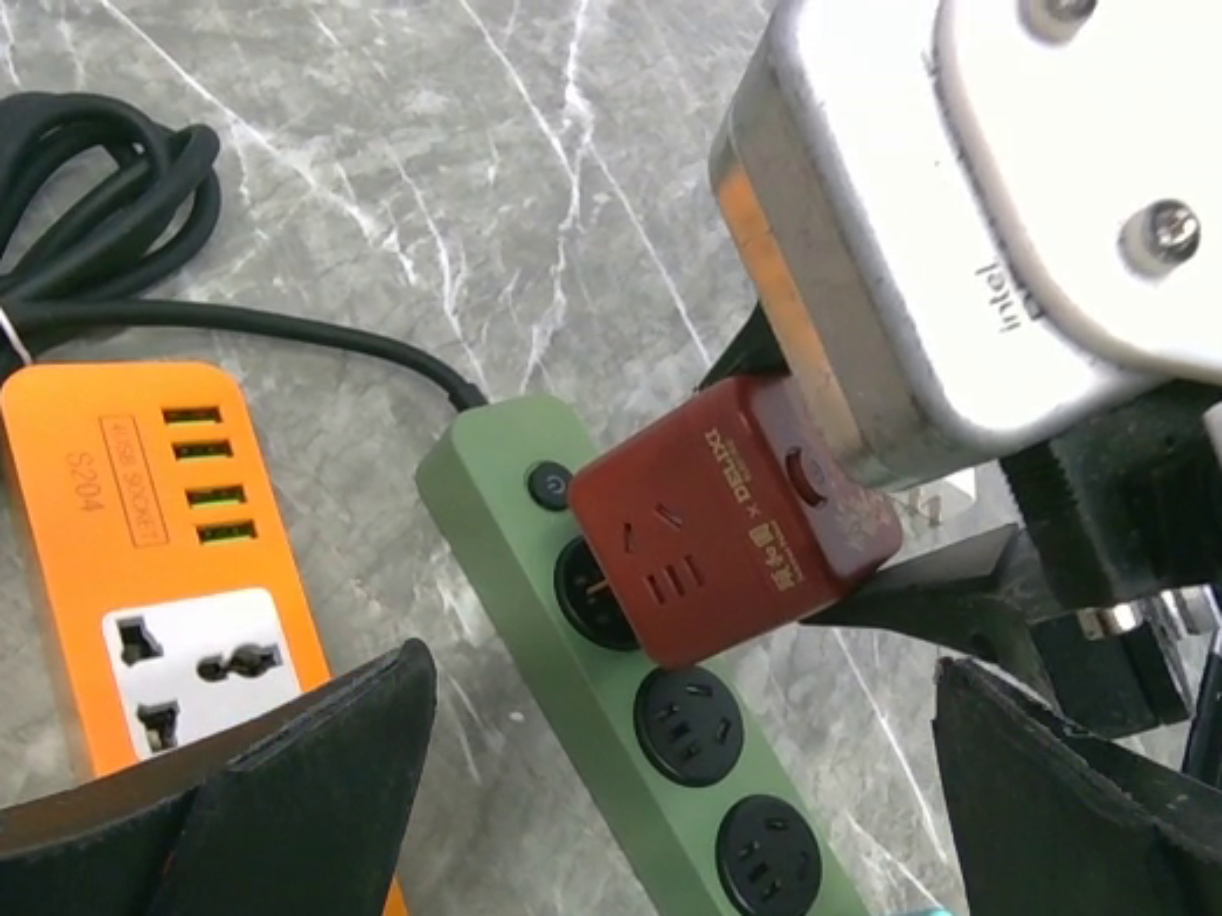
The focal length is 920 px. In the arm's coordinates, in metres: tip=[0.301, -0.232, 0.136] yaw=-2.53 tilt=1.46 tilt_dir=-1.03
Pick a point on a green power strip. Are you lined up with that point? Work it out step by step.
Green power strip: at (503, 538)
Where the gripper would land if it went straight down: (680, 675)
Offset right in the image ≈ -0.005 m
Offset up in the image ≈ 0.079 m
Image right, in the arm's axes = (cos(yaw), sin(yaw)) = (cos(-2.53), sin(-2.53)) = (-0.819, -0.574)
Image up, in the arm's axes = (-sin(yaw), cos(yaw)) = (0.574, -0.819)
Move = offset right × image right + offset up × image up = -0.005 × (-0.819, -0.574) + 0.079 × (0.574, -0.819) = (0.049, -0.062) m
Target = tip + move = (0.301, -0.232) + (0.049, -0.062) = (0.350, -0.294) m
Length of the move = √(0.049² + (-0.062)²) = 0.079 m
Lined up (within 0.02 m)? 0.079 ≥ 0.02, so no
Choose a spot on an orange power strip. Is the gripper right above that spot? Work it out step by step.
Orange power strip: at (188, 636)
Where the gripper would land if it went straight down: (680, 675)
Offset right in the image ≈ -0.071 m
Offset up in the image ≈ 0.026 m
Image right, in the arm's axes = (cos(yaw), sin(yaw)) = (cos(-2.53), sin(-2.53)) = (-0.819, -0.574)
Image up, in the arm's axes = (-sin(yaw), cos(yaw)) = (0.574, -0.819)
Move = offset right × image right + offset up × image up = -0.071 × (-0.819, -0.574) + 0.026 × (0.574, -0.819) = (0.073, 0.019) m
Target = tip + move = (0.301, -0.232) + (0.073, 0.019) = (0.374, -0.213) m
Length of the move = √(0.073² + 0.019²) = 0.075 m
Lined up (within 0.02 m)? 0.075 ≥ 0.02, so no
